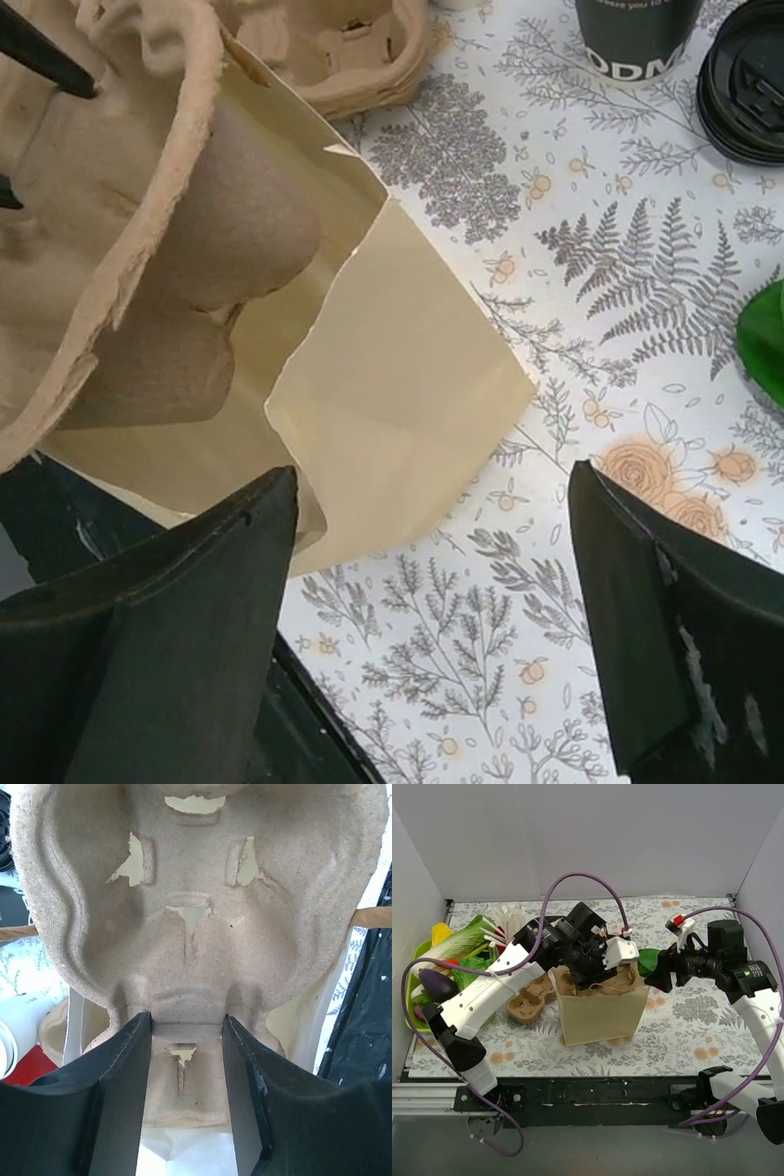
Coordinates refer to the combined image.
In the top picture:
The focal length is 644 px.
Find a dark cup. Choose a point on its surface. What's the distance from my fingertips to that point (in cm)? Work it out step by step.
Where the fingertips would meet: pixel (433, 481), depth ~ 14.9 cm
Dark cup: pixel (636, 29), depth ~ 34.6 cm
Forward = object depth - fingertip depth = 34.6 - 14.9 = 19.7 cm
Right of the fingertips ~ 10.8 cm
Down from the fingertips ~ -22.0 cm
Total distance = sqrt(forward**2 + right**2 + down**2) = sqrt(19.7**2 + 10.8**2 + (-22.0)**2) = 31.4 cm
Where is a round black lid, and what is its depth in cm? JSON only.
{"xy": [783, 74], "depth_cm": 36.5}
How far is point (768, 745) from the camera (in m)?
0.06
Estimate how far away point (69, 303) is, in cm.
17.4
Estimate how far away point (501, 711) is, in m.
0.38
